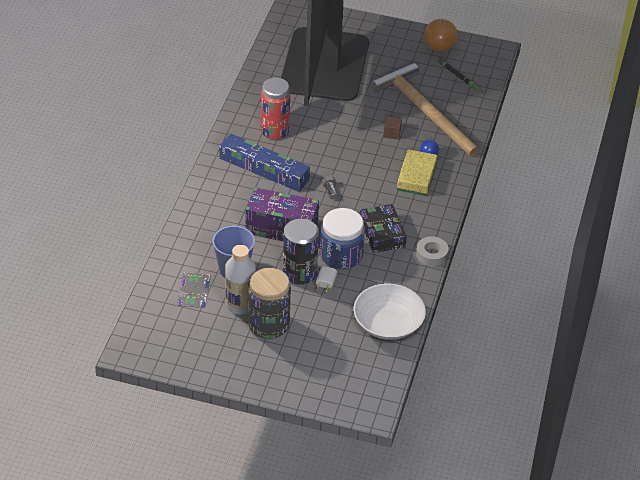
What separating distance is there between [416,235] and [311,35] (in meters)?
0.446

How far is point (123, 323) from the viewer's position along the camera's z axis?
342.6cm

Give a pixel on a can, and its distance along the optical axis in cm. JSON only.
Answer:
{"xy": [300, 251], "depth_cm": 343.8}

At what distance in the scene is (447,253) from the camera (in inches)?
140.12

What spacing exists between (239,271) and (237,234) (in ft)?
0.501

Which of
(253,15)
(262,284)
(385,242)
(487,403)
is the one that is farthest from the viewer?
(253,15)

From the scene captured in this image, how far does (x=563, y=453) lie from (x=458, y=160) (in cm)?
79.7

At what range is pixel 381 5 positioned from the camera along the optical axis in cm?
525.9

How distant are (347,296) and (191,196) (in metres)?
0.408

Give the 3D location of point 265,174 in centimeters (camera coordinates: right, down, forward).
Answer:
(-11.1, -13.3, 370.5)

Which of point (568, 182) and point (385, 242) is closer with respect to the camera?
point (385, 242)

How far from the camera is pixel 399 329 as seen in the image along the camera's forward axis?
3.432 metres

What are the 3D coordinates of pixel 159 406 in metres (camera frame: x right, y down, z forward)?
(-0.370, 0.384, 4.202)

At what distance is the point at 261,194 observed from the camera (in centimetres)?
358.1

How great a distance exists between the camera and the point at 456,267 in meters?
4.541

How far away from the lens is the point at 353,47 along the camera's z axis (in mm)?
3995

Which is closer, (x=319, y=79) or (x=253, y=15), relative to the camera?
(x=319, y=79)

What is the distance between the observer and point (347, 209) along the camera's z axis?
3523mm
